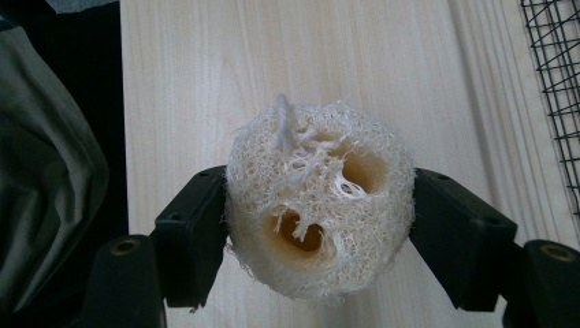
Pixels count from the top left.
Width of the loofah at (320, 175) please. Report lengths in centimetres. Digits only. 5.0
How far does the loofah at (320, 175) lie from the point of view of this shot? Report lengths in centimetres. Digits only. 7.5
